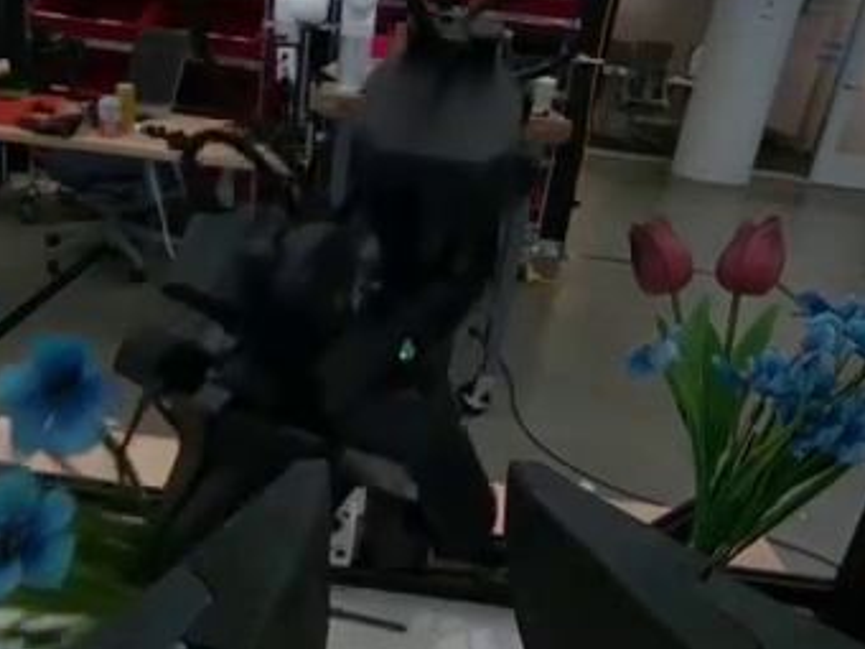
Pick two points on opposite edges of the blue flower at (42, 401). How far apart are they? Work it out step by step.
True span ≈ 2.6 cm
Endpoints: (9, 415), (103, 377)
Span in pixels = √((103 - 9)² + (415 - 377)²) = 101 px
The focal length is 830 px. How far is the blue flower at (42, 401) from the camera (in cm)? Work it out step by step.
Distance from the camera = focal length · true span / span in pixels = 830 · 2.6 / 101 = 21.4 cm
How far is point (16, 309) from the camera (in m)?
3.287
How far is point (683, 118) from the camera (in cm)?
540.9
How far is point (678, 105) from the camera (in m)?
5.387
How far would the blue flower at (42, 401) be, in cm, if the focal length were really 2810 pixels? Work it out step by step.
Distance from the camera = focal length · true span / span in pixels = 2810 · 2.6 / 101 = 72.3 cm
